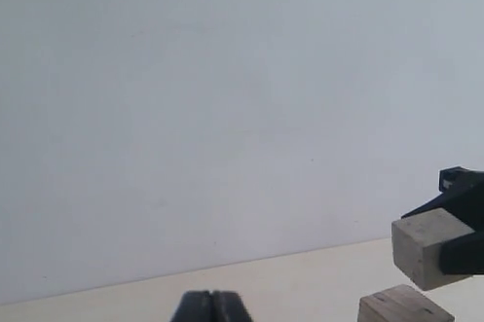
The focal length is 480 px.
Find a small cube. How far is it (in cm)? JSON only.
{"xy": [421, 234], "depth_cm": 30.8}
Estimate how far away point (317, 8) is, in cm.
61.5
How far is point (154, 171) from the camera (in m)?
0.648
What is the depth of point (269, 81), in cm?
63.9
